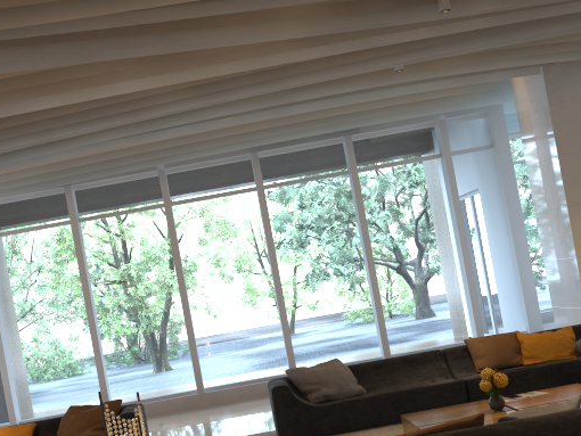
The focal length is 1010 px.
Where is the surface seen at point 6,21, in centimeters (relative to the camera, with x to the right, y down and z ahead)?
(-183, -127, 651)

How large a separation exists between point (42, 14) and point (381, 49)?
170 inches

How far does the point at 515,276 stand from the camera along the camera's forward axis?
49.4ft

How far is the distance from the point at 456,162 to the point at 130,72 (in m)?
7.25

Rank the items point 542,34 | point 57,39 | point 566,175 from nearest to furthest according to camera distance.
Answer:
1. point 57,39
2. point 542,34
3. point 566,175

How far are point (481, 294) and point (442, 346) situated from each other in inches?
38.1

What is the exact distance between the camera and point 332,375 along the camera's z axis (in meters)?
10.3

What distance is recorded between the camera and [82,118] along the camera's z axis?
34.2 ft

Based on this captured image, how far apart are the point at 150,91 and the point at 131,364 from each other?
5.65 meters

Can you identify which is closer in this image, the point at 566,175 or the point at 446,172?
the point at 566,175

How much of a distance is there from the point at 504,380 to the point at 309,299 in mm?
6772

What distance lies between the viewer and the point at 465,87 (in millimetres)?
14047

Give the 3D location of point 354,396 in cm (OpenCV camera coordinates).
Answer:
(65, 181, 1021)

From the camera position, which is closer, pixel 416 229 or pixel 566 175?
pixel 566 175

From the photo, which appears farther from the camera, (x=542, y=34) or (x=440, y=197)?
(x=440, y=197)

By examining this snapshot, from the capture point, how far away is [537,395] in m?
8.76

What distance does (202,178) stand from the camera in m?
14.9

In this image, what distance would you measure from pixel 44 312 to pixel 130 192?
7.09 ft

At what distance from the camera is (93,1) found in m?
6.63

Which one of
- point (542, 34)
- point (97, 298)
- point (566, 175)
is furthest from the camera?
point (97, 298)

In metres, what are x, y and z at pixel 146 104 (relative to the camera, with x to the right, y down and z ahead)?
(-1.47, -1.16, 10.32)

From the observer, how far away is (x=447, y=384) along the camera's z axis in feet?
32.4

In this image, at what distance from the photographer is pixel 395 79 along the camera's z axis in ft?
37.0
